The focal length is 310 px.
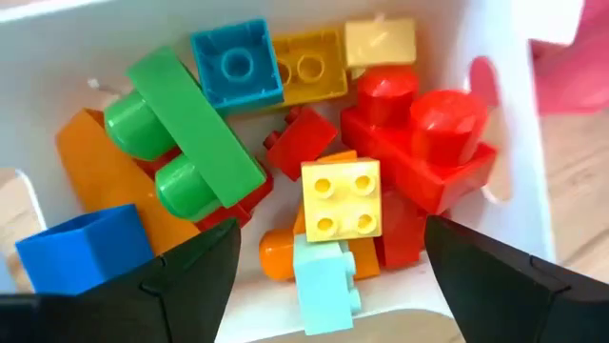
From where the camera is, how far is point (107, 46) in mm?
120

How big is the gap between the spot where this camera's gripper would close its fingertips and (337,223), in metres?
0.018

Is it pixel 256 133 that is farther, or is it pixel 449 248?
pixel 256 133

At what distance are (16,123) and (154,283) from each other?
12.6 centimetres

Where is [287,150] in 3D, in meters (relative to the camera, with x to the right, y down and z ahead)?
(-0.009, -0.012, 0.145)

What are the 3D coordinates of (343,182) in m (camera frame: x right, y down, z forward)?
(0.015, 0.003, 0.126)

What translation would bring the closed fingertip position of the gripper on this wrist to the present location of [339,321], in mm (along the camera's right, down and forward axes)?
(3, 41, 15)

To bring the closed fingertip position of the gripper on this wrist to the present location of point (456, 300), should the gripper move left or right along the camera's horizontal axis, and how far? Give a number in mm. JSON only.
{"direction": "right", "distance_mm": 33}

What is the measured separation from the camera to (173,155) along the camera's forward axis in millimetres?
135

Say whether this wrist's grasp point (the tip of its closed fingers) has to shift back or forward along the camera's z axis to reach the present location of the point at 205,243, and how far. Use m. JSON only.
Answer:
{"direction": "back", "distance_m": 0.027}

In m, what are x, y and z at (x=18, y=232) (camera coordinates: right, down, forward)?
(-0.170, 0.034, 0.180)

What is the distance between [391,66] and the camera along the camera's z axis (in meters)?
0.134

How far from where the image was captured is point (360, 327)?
19.6 centimetres

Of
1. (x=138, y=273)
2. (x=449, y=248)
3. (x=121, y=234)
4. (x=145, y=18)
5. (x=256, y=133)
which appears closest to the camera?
(x=138, y=273)

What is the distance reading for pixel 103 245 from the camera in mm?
125

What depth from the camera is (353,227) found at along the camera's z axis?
0.127m

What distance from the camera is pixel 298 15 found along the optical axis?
0.449 ft

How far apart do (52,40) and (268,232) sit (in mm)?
115

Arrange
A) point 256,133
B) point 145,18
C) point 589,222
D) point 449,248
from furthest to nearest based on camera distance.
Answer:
point 589,222, point 256,133, point 145,18, point 449,248

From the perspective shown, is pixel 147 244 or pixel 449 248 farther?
pixel 147 244

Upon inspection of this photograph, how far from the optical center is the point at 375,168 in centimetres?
12.5

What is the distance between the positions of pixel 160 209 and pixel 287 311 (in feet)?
0.251

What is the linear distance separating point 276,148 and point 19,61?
4.05 inches

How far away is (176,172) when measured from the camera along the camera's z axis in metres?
0.121

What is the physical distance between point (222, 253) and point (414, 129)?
0.081m

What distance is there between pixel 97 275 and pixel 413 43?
16.1cm

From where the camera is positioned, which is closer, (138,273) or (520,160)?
(138,273)
